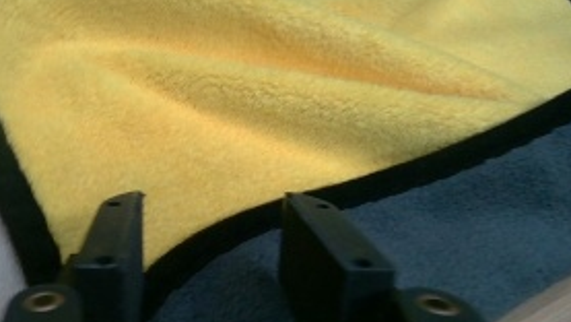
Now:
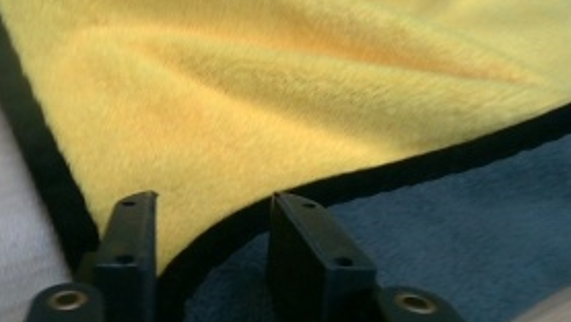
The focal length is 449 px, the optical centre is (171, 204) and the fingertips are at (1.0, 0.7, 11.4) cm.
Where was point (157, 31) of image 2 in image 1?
[124, 47]
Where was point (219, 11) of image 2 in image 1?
[188, 26]
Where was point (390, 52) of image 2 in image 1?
[363, 66]
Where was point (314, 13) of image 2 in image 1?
[284, 27]
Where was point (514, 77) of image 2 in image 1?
[485, 88]
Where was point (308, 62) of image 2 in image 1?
[276, 77]
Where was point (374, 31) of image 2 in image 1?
[346, 45]
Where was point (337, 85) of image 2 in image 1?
[305, 99]
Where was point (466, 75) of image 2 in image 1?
[439, 87]
